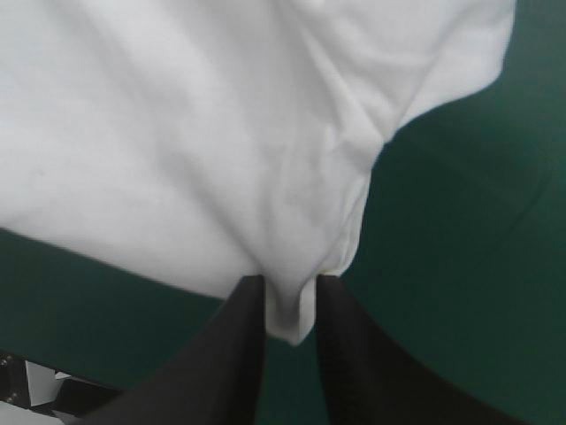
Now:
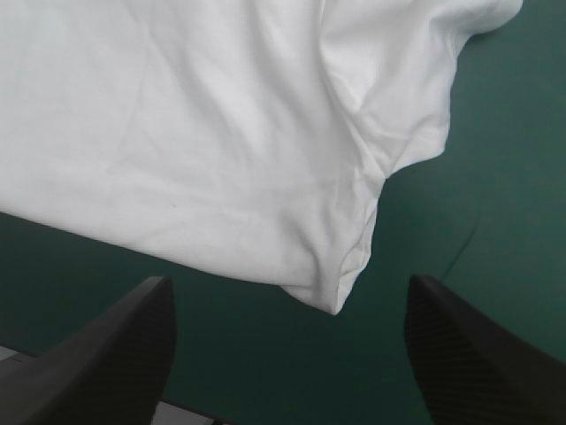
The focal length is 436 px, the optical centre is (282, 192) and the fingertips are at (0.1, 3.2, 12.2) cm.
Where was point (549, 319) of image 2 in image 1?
out of view
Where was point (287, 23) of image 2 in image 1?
out of view
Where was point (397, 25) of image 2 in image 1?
out of view
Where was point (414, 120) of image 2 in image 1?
[443, 22]
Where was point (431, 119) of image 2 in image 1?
[476, 11]
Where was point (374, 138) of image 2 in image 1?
[361, 67]
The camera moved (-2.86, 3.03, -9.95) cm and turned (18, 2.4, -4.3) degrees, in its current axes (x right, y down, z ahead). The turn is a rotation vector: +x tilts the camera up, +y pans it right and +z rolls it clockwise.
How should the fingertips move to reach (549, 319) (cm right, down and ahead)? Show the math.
In image 1: out of view, so can't triangulate
Depth ≈ 22.7 cm
Right of the camera ≈ 13.8 cm
Down from the camera ≈ 6.5 cm
Offset = (right, down, depth) - fingertips = (13.8, 6.5, 22.7) - (0.1, 3.2, 12.2) = (13.7, 3.3, 10.5) cm
Is that point where the fingertips would close? no
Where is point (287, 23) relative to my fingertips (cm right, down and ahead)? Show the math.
In image 1: out of view, so can't triangulate
Depth ≈ 22.3 cm
Right of the camera = (x - centre x) × depth / focal length = (287 - 282) × 22.3 / 436 = 0.3 cm
Down from the camera = (y - centre y) × depth / focal length = (23 - 192) × 22.3 / 436 = -8.6 cm
Offset = (right, down, depth) - fingertips = (0.3, -8.6, 22.3) - (0.1, 3.2, 12.2) = (0.2, -11.8, 10.1) cm
Is that point where the fingertips would close? no
